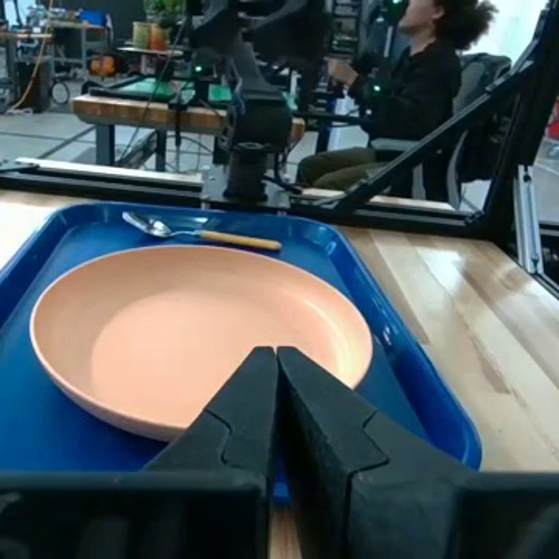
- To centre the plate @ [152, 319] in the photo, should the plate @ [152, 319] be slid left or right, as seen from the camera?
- right
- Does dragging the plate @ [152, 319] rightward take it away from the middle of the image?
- no
